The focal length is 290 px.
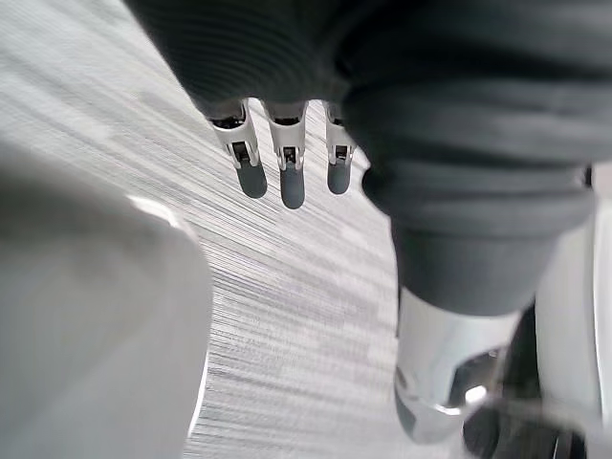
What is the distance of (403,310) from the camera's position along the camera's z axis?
8.5cm

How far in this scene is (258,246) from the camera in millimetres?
589

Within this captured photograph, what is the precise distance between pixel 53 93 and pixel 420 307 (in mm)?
616

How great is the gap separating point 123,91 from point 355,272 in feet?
1.919

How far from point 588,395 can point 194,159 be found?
1114 millimetres

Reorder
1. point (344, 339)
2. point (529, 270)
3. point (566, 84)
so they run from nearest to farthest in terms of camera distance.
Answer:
point (566, 84) → point (529, 270) → point (344, 339)

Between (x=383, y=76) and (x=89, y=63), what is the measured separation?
2.029 ft

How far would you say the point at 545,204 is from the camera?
2.19 inches

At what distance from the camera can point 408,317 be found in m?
0.083

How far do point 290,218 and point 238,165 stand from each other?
478 millimetres

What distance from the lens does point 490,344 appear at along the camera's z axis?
0.247ft

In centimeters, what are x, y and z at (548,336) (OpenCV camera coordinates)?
(70.0, 29.9, 85.6)

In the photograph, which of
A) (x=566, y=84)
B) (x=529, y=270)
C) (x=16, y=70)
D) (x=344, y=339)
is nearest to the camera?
(x=566, y=84)

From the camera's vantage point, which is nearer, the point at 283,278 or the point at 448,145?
the point at 448,145

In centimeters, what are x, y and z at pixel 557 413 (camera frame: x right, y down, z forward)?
(67.7, 49.4, 78.7)

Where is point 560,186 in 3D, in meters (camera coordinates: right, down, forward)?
(0.047, -0.009, 0.055)

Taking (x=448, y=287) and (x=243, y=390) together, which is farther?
(x=243, y=390)

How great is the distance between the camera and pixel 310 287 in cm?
64.2

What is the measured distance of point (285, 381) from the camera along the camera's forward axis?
588mm

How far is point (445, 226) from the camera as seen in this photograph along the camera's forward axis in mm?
61

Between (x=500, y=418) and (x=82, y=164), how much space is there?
1.211 m

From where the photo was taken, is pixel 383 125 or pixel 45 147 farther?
pixel 45 147

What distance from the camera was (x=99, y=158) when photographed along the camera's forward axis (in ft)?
1.521
